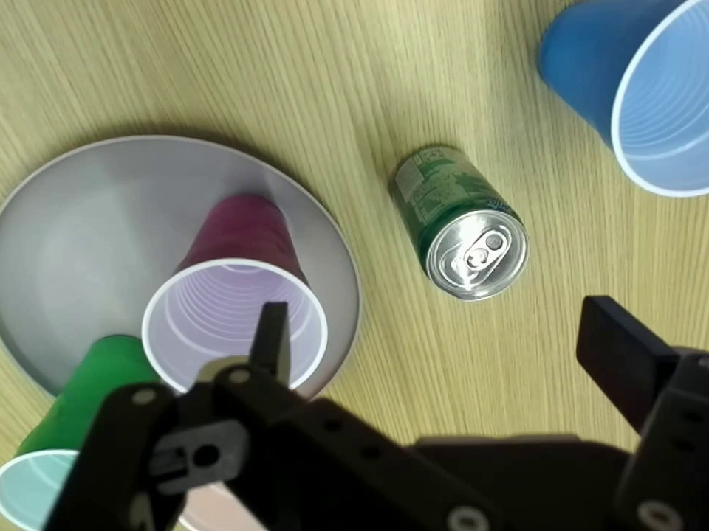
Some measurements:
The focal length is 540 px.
Please work out how wide the green soda can seen at (442, 189) is. In mm, please.
Somewhere near 56 millimeters.
What distance separates the green soda can seen at (442, 189) from the maroon cup seen at (240, 236) (mm)?
Somewhere around 113 millimeters.
